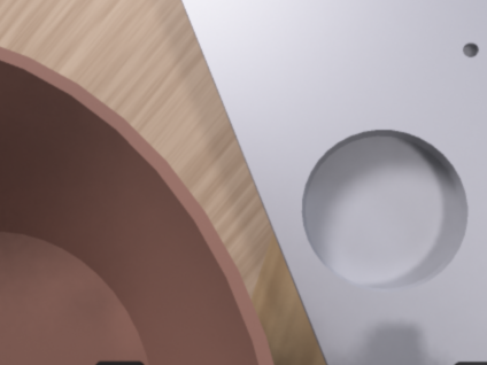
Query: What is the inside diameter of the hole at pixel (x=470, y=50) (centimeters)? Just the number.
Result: 0.4
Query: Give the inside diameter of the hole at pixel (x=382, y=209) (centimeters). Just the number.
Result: 4.4
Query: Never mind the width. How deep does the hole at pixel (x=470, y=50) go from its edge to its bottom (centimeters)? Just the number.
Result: 0.3
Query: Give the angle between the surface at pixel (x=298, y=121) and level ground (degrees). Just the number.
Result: 0
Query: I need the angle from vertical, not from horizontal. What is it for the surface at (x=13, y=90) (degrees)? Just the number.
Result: 33
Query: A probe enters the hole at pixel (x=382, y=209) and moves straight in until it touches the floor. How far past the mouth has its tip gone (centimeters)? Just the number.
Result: 1.1
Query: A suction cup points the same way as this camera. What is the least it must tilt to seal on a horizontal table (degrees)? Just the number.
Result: 12
